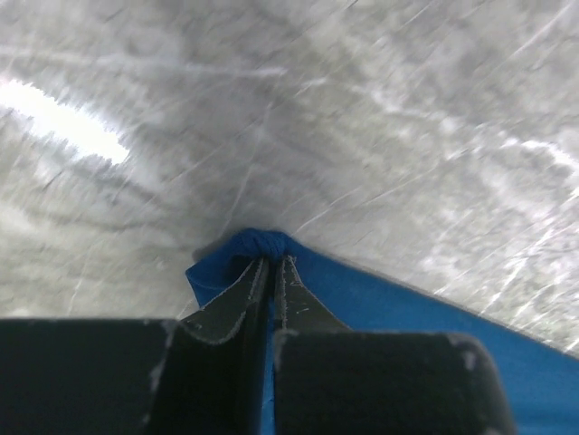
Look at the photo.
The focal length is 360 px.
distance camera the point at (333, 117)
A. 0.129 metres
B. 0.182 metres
A. 0.129 metres
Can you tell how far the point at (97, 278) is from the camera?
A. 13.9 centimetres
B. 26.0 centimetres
A. 13.9 centimetres
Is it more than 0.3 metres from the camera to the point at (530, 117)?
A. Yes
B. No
B. No
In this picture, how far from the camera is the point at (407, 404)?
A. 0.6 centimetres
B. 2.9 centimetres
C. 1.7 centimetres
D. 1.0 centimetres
B. 2.9 centimetres
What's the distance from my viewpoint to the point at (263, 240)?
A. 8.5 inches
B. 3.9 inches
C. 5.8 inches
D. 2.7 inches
C. 5.8 inches
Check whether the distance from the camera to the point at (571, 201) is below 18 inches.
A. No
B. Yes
B. Yes
